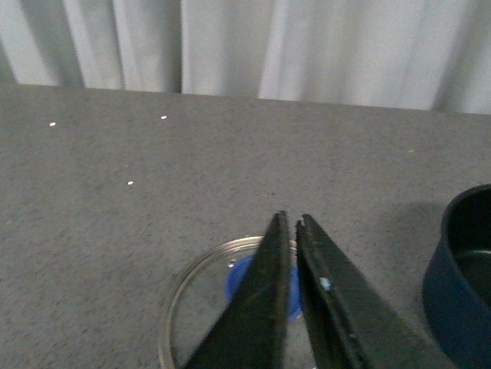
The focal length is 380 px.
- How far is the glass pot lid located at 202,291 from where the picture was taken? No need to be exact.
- 328 millimeters
